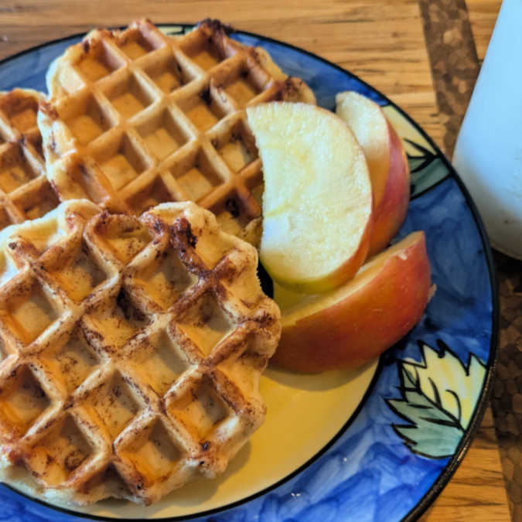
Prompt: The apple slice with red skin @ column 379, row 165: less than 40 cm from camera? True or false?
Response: true

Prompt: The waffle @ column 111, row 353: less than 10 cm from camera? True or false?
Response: false

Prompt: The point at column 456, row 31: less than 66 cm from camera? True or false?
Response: true

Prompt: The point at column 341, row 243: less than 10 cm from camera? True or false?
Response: false

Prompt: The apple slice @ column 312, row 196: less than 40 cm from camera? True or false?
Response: true

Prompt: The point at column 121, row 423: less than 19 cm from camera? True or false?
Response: false

